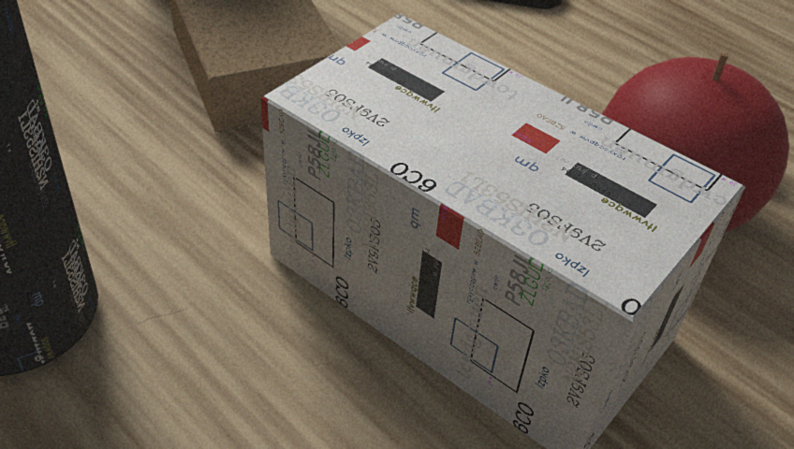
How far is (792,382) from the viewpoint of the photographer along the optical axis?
294 mm

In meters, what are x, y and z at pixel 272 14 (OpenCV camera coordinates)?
(-0.054, -0.091, 0.381)

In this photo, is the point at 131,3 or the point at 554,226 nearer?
the point at 554,226

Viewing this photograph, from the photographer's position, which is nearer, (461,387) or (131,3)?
(461,387)

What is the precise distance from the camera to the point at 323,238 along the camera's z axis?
0.948 ft

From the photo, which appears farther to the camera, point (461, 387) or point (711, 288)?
point (711, 288)

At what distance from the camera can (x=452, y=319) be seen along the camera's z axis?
0.265 meters

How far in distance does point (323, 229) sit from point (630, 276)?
0.104 meters

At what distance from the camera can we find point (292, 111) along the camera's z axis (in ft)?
0.865

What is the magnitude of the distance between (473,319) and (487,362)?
0.053 feet

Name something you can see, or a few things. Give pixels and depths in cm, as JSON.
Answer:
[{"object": "box", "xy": [247, 50], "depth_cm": 36.1}]

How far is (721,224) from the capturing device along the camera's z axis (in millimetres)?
253

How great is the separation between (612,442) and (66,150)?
23.5 centimetres

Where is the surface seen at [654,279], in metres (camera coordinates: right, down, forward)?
(0.066, 0.014, 0.225)

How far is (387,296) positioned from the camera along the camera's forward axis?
0.282 m

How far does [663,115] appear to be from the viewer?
300 mm

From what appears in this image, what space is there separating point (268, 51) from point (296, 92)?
0.098m

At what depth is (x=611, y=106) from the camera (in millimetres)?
322
